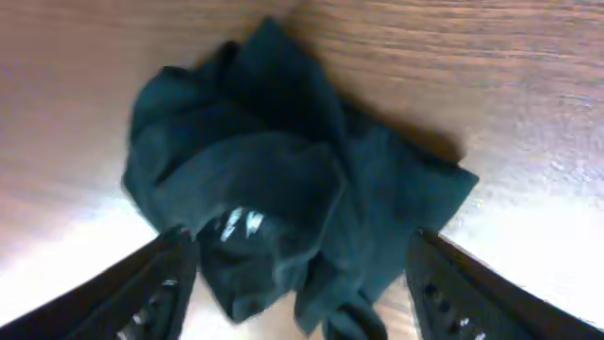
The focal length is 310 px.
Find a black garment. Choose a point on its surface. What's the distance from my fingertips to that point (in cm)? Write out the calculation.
Where the fingertips would meet: at (298, 281), depth: about 9.5 cm
Black garment: at (255, 147), depth: about 15.3 cm
Forward = object depth - fingertip depth = 15.3 - 9.5 = 5.8 cm
Right of the fingertips: about -2.2 cm
Down from the fingertips: about -4.5 cm
Distance = sqrt(forward^2 + right^2 + down^2) = sqrt(5.8^2 + (-2.2)^2 + (-4.5)^2) = 7.7 cm
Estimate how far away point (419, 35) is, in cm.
16.3
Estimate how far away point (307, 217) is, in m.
0.147
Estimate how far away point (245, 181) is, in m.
0.147
